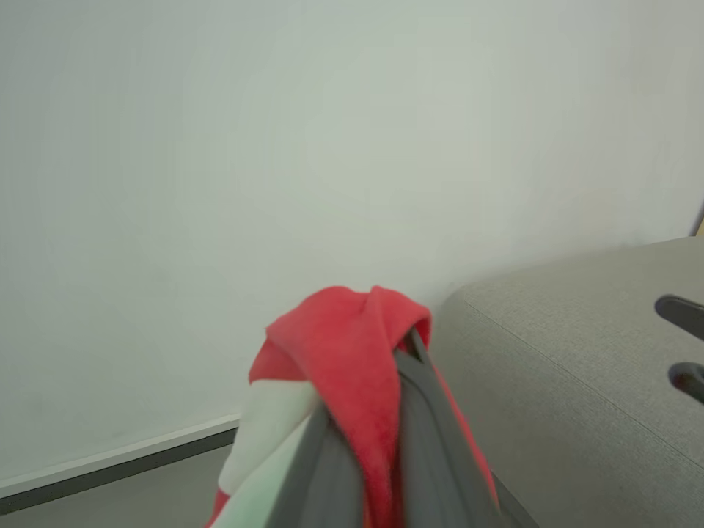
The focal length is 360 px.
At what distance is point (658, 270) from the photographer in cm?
66.8

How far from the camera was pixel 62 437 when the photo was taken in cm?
54.8

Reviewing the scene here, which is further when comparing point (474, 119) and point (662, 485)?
point (474, 119)

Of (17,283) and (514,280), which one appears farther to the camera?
(514,280)

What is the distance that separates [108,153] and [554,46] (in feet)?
2.57

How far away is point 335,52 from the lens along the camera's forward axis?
519 mm

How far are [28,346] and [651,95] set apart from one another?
137.0 cm

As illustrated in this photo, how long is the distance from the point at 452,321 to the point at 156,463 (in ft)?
1.94

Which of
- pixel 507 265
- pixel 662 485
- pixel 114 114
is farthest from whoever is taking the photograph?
pixel 507 265

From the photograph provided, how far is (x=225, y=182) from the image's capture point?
0.52 meters

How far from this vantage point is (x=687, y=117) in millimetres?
986

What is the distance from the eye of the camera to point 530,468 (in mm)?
473

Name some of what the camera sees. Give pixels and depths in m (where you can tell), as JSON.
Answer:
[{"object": "cloth", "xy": [341, 345]}, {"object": "seat", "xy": [560, 353], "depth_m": 0.473}]

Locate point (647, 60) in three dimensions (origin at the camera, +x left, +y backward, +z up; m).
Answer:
(-0.702, -0.800, 0.486)

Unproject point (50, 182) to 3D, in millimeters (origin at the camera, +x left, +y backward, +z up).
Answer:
(355, -432, 96)

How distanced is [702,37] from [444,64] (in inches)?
33.64

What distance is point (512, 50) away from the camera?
0.64 metres

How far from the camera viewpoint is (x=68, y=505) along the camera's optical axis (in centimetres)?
56.5
